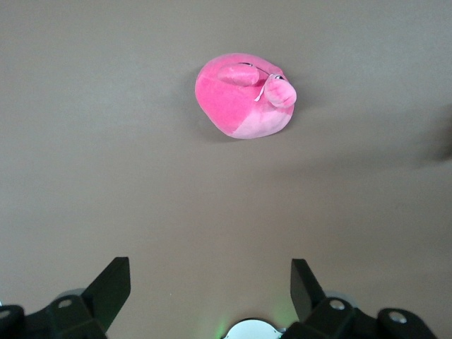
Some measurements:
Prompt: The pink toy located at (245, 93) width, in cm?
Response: Somewhere near 14.8cm.

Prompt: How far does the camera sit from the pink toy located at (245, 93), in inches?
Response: About 17.0in from the camera.

